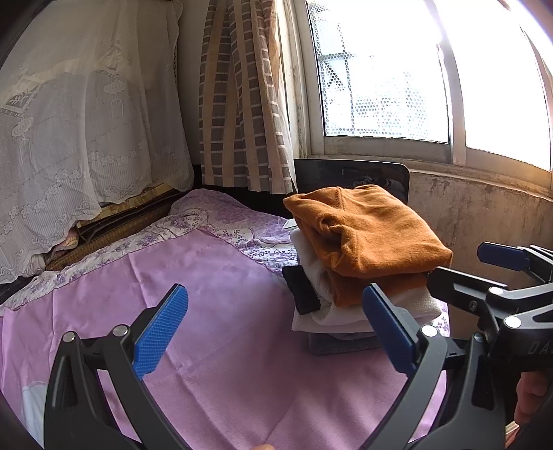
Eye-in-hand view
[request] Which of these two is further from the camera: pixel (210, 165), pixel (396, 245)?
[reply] Pixel (210, 165).
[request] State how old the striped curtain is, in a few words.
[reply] Can't tell from the photo.
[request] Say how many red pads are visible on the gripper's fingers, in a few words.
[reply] None; the pads are blue, not red.
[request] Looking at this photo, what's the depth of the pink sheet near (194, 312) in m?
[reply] 0.307 m.
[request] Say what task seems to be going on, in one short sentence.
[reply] A gripper seems to be handling or stacking folded cloth items on a covered surface.
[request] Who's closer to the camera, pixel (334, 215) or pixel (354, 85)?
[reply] Pixel (334, 215).
